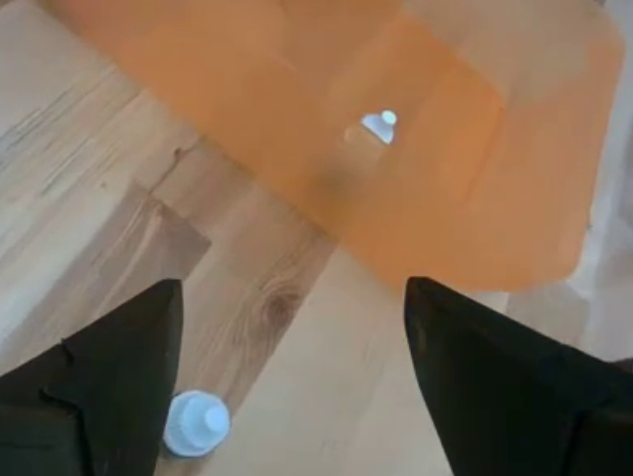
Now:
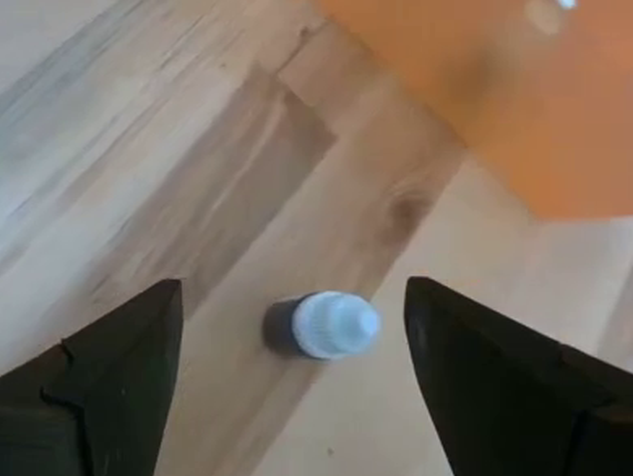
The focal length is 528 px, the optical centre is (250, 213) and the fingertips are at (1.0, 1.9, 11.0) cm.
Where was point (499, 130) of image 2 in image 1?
[357, 226]
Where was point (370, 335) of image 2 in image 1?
[219, 432]
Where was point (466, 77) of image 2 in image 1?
[322, 182]
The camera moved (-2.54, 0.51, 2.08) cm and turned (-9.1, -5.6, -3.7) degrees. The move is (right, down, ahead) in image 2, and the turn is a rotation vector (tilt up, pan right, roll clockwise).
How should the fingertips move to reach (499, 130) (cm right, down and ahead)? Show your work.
Same point in image 1: (357, 226)
Lens distortion: small
Corrected for the turn = (357, 226) rotated by (9.1, 5.6, 3.7) degrees = (415, 150)
Disparity in x = 415 - 499 = -84 px
Pixels from centre = 415 - 250 = 165 px
Depth = (focal length * move right - pixels from centre * move ahead) / disparity = (528 * (-2.54) - 165 * 2.08) / (-84) = (-1341.12 - 343.2) / (-84) = -1684.32 / (-84) = 20.1 cm
Right of the camera = (x - centre x) * depth / focal length = (499 - 250) * 20.1 / 528 = 9.5 cm
Down from the camera = (y - centre y) * depth / focal length = (130 - 213) * 20.1 / 528 = -3.2 cm
From the fingertips = (right, down, depth) - fingertips = (9.5, -3.2, 20.1) - (1.0, 1.9, 11.0) = (8.5, -5.1, 9.1) cm
Between the fingers? no
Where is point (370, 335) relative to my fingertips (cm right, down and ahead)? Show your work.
Same point in image 1: (219, 432)
Lens distortion: small
Corrected for the turn = (219, 432) rotated by (9.1, 5.6, 3.7) degrees = (260, 338)
Disparity in x = 260 - 370 = -110 px
Pixels from centre = 260 - 250 = 10 px
Depth = (focal length * move right - pixels from centre * move ahead) / disparity = (528 * (-2.54) - 10 * 2.08) / (-110) = (-1341.12 - 20.8) / (-110) = -1361.92 / (-110) = 12.4 cm
Right of the camera = (x - centre x) * depth / focal length = (370 - 250) * 12.4 / 528 = 2.8 cm
Down from the camera = (y - centre y) * depth / focal length = (335 - 213) * 12.4 / 528 = 2.9 cm
From the fingertips = (right, down, depth) - fingertips = (2.8, 2.9, 12.4) - (1.0, 1.9, 11.0) = (1.8, 1.0, 1.4) cm
Between the fingers? maybe
